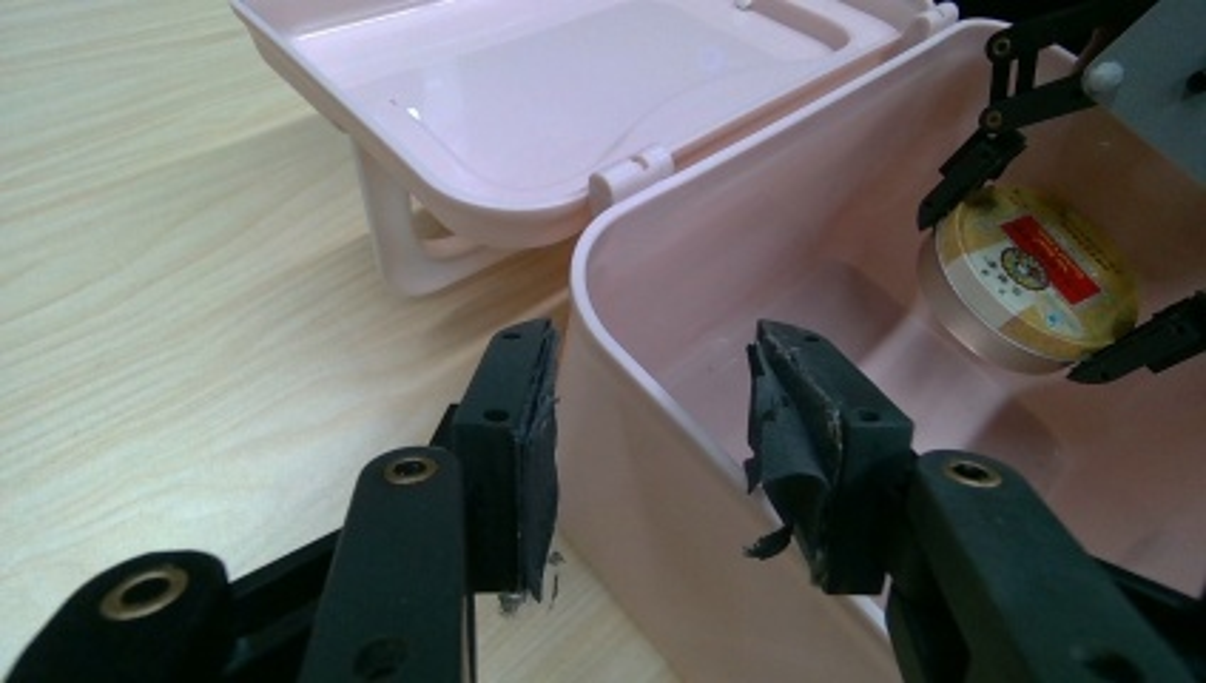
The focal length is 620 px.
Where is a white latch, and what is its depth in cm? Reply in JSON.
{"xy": [647, 166], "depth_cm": 14.1}
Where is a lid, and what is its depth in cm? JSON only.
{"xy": [1036, 274], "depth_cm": 21.1}
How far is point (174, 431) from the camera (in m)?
0.218
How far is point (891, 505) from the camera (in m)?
0.074
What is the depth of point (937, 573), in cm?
6.2
